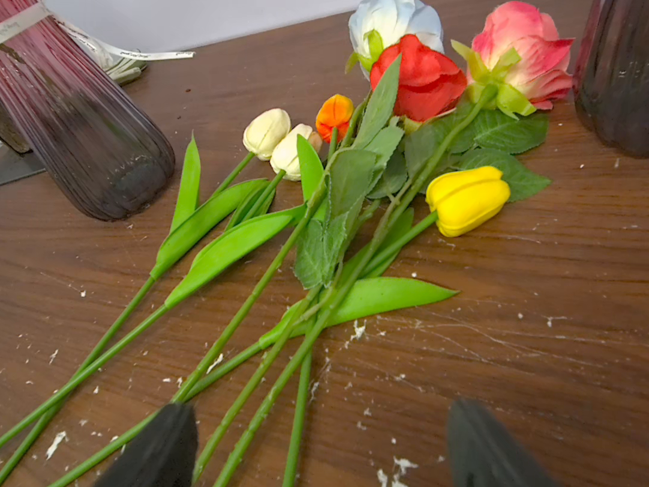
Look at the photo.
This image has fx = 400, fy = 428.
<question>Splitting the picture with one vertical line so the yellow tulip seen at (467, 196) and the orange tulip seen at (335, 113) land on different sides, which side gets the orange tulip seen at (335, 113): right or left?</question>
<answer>left</answer>
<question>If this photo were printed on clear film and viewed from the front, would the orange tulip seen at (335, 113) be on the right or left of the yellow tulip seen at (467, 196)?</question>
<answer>left</answer>
